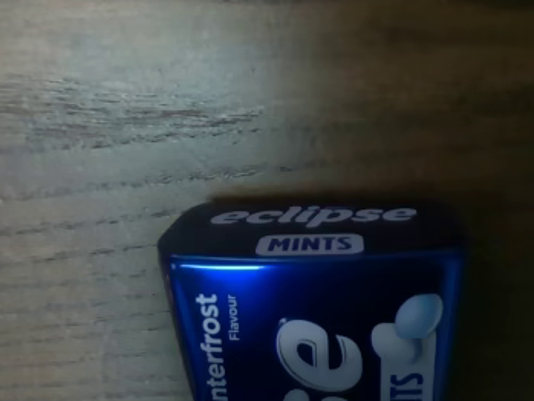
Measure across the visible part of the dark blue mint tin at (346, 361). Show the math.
True size ~ 3.3 cm
Opposite edges: (185, 361), (447, 361)
Size in the image = 447 - 185 = 262 px
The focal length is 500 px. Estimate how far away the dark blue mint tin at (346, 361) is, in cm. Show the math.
Depth = focal length * true size / size in the image = 500 * 3.3 / 262 = 6.3 cm
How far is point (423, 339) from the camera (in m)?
0.062
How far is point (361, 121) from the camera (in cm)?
7.5
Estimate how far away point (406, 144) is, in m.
0.077
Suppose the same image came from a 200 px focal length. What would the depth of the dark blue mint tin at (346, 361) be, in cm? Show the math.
Depth = focal length * true size / size in the image = 200 * 3.3 / 262 = 2.5 cm
